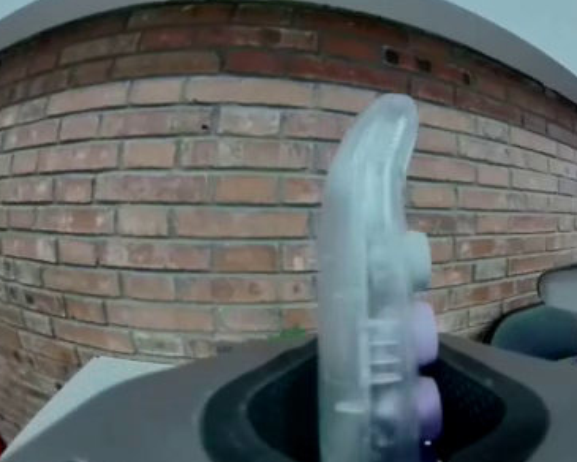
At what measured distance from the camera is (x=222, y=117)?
401 mm

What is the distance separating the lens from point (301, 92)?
39.2 centimetres

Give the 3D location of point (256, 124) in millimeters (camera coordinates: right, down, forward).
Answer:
(-61, -180, 401)

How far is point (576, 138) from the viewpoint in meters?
0.37

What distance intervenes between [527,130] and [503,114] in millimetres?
100

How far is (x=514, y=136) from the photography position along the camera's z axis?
0.38 meters

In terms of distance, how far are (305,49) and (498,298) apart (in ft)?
2.34

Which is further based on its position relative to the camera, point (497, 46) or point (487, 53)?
point (487, 53)

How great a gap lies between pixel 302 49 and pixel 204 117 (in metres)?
0.21

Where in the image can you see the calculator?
(372, 336)

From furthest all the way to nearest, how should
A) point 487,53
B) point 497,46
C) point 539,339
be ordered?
point 539,339 → point 487,53 → point 497,46

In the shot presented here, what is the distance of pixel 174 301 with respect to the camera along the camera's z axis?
0.44 m

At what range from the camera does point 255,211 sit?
41.7cm

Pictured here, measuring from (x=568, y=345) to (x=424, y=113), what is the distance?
778 mm

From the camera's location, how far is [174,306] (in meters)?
0.44

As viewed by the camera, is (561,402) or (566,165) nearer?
(561,402)

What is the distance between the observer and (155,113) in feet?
1.32

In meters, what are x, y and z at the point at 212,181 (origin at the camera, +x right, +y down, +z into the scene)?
(-0.130, -0.082, 0.413)
